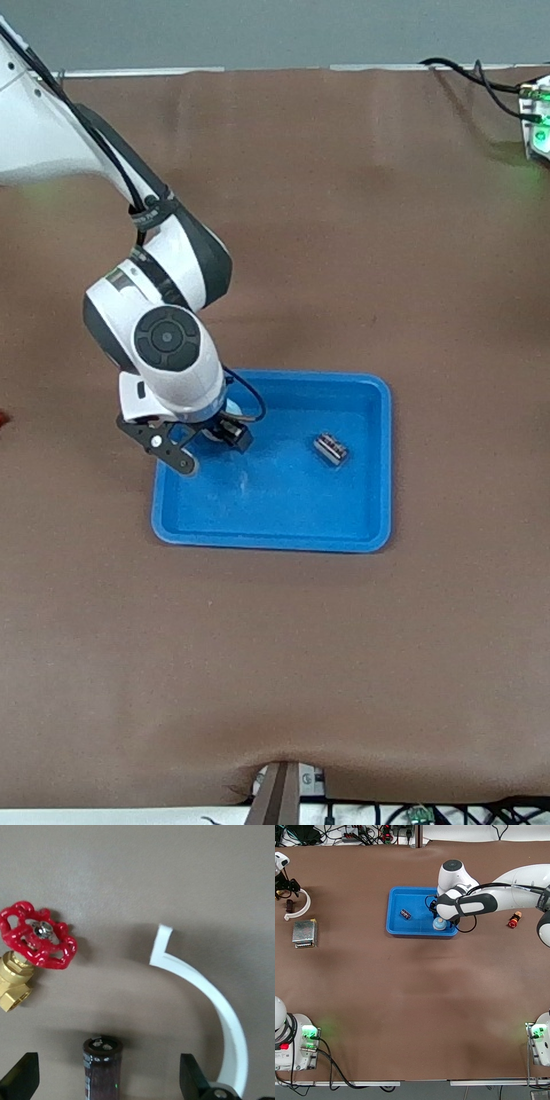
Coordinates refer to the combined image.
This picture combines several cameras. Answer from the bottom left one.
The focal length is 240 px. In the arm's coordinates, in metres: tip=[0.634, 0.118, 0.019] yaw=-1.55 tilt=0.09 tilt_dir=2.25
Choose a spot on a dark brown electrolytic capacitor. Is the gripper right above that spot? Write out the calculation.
Dark brown electrolytic capacitor: at (102, 1078)
Where the gripper would land: (109, 1064)
Gap right in the image ≈ -0.005 m
Gap up in the image ≈ -0.012 m
Image right, in the arm's axes = (cos(yaw), sin(yaw)) = (cos(-1.55), sin(-1.55)) = (0.021, -1.000)
Image up, in the arm's axes = (-sin(yaw), cos(yaw)) = (1.000, 0.021)
Move = gap right × image right + gap up × image up = -0.005 × (0.021, -1.000) + (-0.012) × (1.000, 0.021) = (-0.012, 0.005) m
Goal = tip + move = (0.634, 0.118) + (-0.012, 0.005) = (0.622, 0.123) m
Distance to move = √((-0.012)² + 0.005²) = 0.013 m
Lined up (within 0.02 m)? 0.013 < 0.02, so yes
